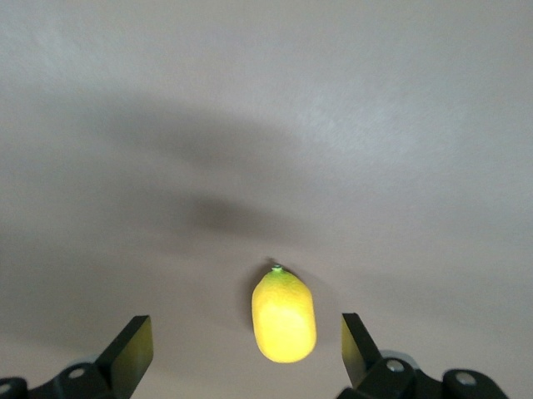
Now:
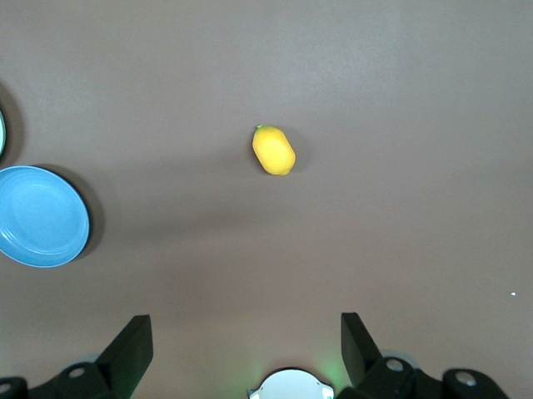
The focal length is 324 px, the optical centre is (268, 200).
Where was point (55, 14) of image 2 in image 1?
out of view
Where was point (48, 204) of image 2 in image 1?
out of view
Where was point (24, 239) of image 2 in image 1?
out of view
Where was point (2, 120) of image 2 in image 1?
out of view
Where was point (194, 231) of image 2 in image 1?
hidden
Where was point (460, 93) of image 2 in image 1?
out of view
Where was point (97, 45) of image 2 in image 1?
[47, 19]
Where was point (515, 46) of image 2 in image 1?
out of view
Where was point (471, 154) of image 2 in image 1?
out of view
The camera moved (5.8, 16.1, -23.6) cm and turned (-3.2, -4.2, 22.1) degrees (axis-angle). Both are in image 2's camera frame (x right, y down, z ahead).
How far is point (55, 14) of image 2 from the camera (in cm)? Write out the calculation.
In image 1: out of view, so can't triangulate
Depth ≈ 51.2 cm
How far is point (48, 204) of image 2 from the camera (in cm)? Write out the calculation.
In image 1: out of view, so can't triangulate
Depth ≈ 59.4 cm
